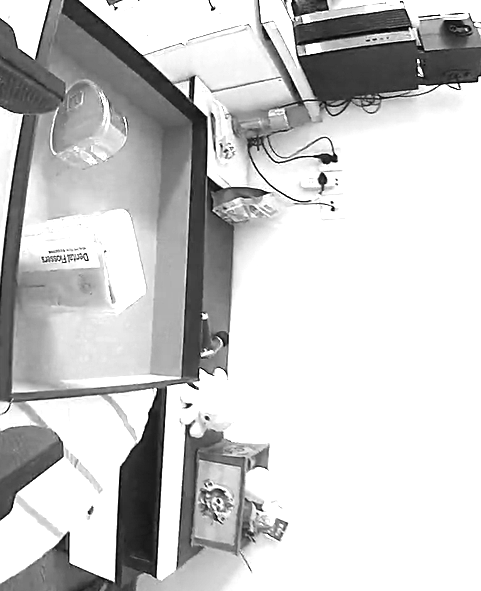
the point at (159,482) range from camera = 1.08 metres
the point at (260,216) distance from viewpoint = 1.43 metres
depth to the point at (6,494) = 0.08 metres
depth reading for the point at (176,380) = 0.40 metres
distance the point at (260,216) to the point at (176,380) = 1.09 metres
